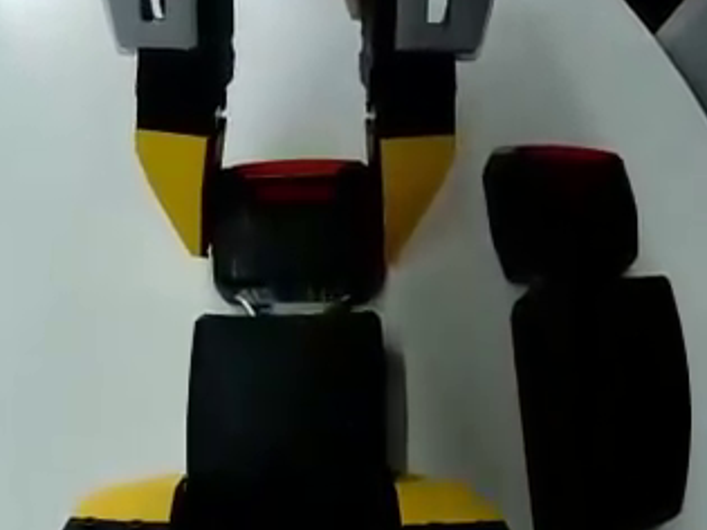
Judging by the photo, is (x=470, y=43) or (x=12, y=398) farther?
(x=12, y=398)

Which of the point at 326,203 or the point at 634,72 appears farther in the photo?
the point at 634,72

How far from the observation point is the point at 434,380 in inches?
5.89

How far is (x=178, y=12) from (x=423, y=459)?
14.7 cm

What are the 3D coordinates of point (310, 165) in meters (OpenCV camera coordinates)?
(-0.014, -0.033, 0.154)

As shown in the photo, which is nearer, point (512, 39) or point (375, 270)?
point (375, 270)

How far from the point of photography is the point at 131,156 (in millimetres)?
192

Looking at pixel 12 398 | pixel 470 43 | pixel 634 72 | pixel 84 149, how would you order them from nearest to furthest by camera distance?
pixel 470 43 < pixel 12 398 < pixel 84 149 < pixel 634 72

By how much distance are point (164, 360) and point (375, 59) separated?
0.380 feet

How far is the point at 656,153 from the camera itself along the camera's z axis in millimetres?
200

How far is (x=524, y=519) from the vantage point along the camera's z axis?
0.13 meters

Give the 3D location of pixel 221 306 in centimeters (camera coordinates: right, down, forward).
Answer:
(-4.5, 1.4, 15.9)

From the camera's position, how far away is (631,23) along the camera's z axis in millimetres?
257

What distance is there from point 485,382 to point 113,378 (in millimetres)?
125

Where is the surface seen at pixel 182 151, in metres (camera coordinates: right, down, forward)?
(-0.049, -0.033, 0.131)

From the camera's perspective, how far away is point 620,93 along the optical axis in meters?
0.22

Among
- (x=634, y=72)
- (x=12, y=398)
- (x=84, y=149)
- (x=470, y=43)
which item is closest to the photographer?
(x=470, y=43)

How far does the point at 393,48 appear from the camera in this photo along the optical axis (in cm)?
11.8

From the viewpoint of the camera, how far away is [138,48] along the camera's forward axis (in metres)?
0.11

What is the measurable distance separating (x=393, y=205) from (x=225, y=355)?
67mm

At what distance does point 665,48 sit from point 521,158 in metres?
0.21

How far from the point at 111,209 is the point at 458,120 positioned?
0.15m

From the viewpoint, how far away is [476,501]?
0.09m
